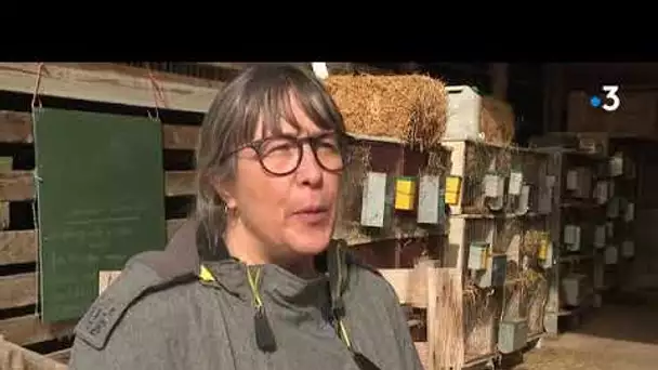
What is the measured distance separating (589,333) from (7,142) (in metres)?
5.78

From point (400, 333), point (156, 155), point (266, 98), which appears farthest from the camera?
point (156, 155)

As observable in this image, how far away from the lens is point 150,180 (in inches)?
139

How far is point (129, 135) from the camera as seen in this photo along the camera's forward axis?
3.40 m

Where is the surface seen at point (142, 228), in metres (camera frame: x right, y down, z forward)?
(-0.84, 0.20, 3.45)

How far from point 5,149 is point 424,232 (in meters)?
2.55

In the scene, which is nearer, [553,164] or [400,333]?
[400,333]

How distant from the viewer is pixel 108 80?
329cm

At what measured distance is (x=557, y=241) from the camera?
6.86 meters

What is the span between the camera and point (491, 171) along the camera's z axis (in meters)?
5.49

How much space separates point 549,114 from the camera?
8.42 meters

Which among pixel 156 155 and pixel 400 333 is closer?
pixel 400 333

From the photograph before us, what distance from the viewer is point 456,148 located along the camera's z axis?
16.9 ft

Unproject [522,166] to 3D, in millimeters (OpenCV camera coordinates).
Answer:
(1553, -152, 6148)

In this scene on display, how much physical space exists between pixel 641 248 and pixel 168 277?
9220mm

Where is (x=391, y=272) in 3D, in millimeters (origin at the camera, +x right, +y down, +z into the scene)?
(301, 421, 3693)

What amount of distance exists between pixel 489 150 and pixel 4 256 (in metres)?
3.61

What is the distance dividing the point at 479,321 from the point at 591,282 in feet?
10.2

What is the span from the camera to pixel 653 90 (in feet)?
26.1

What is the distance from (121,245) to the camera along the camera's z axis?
329 centimetres

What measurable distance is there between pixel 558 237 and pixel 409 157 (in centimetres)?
299

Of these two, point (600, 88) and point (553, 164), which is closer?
point (553, 164)

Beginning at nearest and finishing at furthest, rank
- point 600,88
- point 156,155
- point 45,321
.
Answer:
1. point 45,321
2. point 156,155
3. point 600,88
